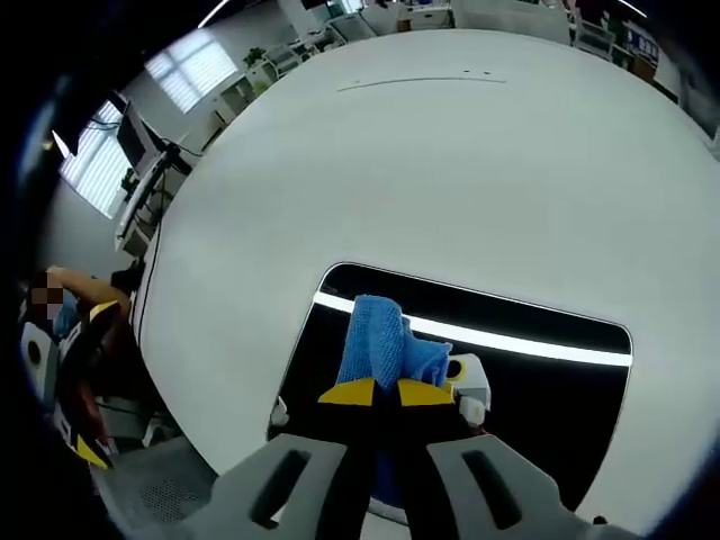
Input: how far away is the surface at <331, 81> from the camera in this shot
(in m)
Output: 0.372m from the camera.
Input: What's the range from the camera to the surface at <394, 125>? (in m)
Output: Looks like 0.219m.
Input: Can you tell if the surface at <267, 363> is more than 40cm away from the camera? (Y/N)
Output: N
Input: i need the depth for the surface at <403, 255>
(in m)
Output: It's about 0.155m away.
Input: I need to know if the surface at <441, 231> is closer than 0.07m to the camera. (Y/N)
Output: N
